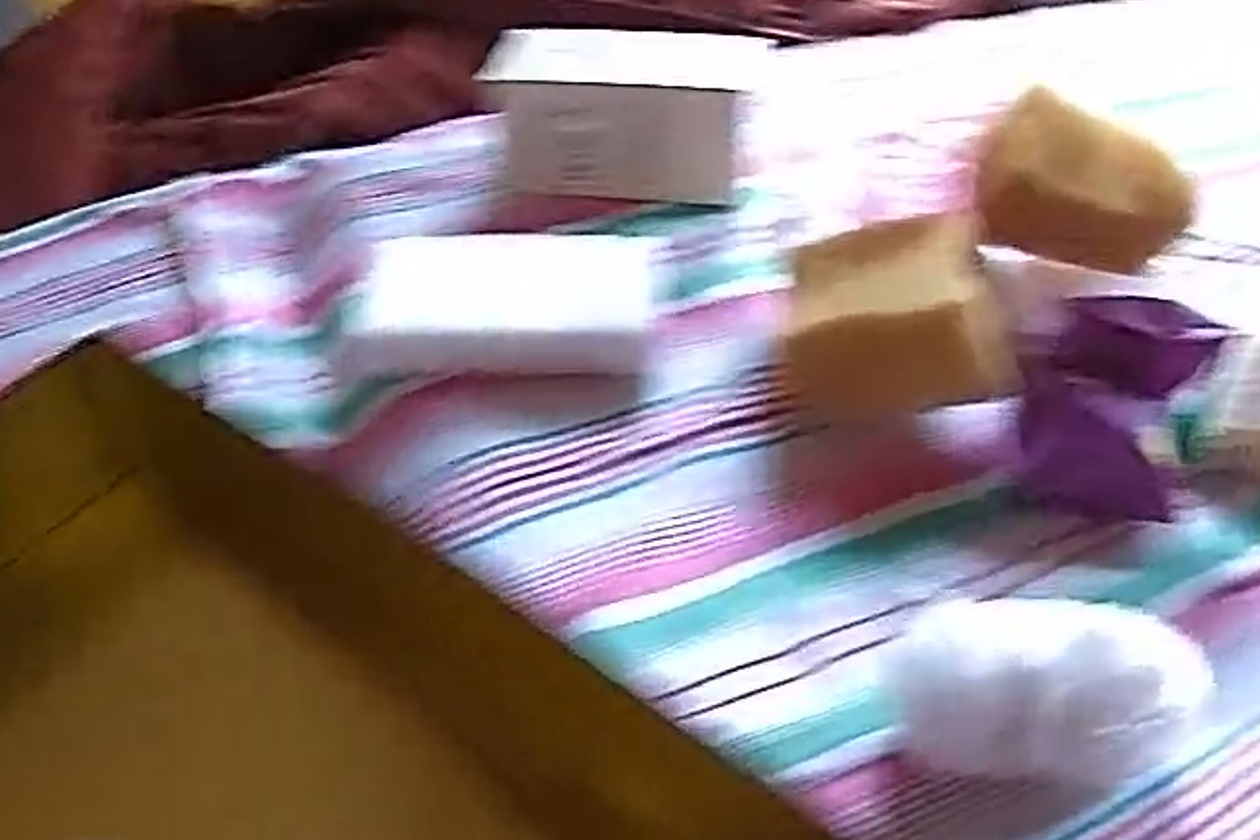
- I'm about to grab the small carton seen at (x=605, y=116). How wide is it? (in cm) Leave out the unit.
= 9.5
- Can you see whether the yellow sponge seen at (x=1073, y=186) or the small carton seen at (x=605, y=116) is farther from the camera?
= small carton
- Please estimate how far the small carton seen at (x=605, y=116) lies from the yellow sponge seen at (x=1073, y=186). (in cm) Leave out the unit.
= 18.9
